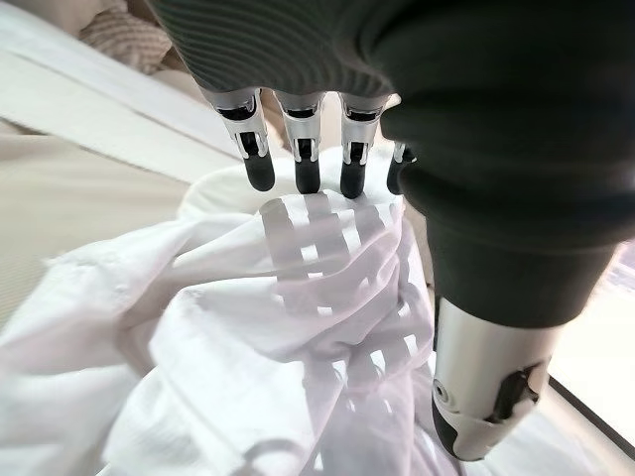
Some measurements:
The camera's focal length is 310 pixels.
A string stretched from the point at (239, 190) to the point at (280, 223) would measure 6.1 centimetres.
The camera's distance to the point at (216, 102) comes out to 10.7 centimetres.
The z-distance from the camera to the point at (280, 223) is 15.3 centimetres.
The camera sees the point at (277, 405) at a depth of 12.9 centimetres.
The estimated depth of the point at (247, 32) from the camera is 6.3 centimetres.
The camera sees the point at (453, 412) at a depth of 7.5 centimetres.
